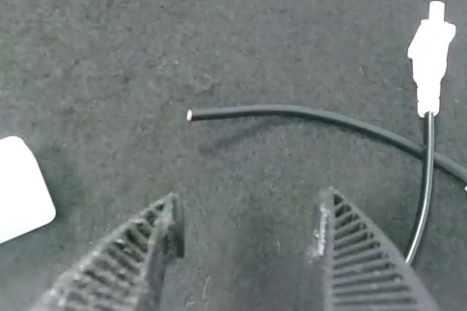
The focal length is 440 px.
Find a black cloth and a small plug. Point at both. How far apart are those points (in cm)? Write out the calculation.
Black cloth: pixel (72, 39), depth ≈ 19.4 cm
Small plug: pixel (428, 49), depth ≈ 19.8 cm
Offset in the image plane ≈ 15.9 cm
Depth offset = 19.8 - 19.4 = 0.4 cm
Distance = √(offset in the image plane² + depth offset²) = √(15.9² + 0.4²) = 15.9 cm
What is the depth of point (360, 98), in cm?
20.1
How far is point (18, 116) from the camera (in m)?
0.178
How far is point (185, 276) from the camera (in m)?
0.164
